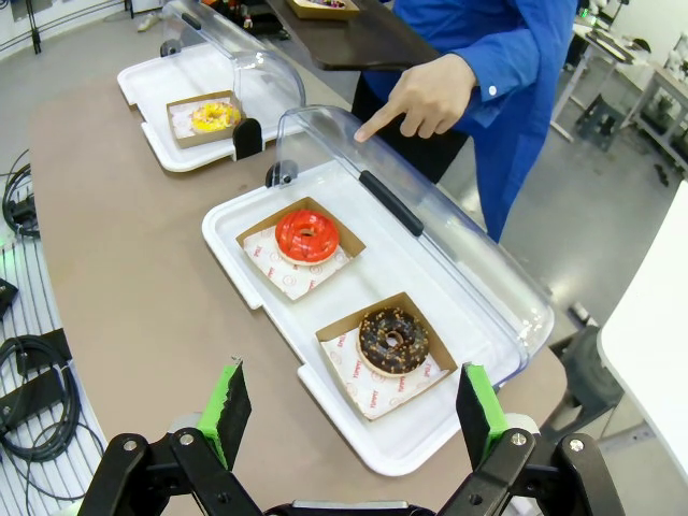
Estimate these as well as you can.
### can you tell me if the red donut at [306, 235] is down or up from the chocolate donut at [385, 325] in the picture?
up

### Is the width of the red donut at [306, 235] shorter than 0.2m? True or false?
true

